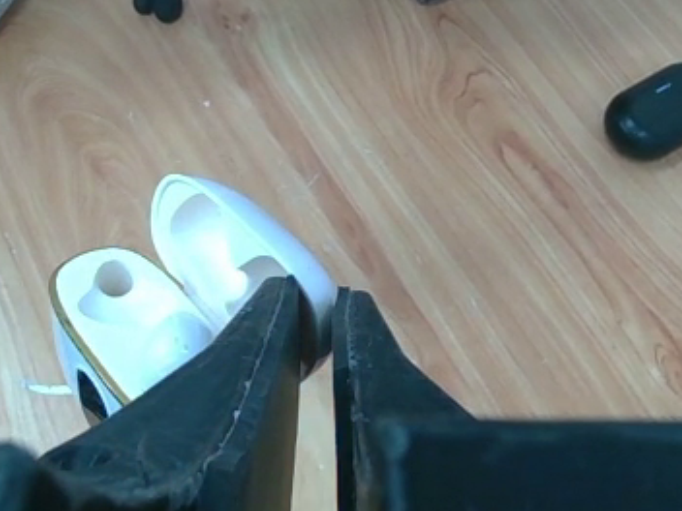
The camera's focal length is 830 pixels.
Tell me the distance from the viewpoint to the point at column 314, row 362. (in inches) 5.7 in
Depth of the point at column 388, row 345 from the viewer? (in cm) 11.2 cm
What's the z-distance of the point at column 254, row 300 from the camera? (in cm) 13.3 cm
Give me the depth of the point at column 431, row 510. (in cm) 3.3 cm
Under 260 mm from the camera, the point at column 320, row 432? no
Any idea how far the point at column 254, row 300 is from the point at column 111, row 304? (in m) 0.037 m
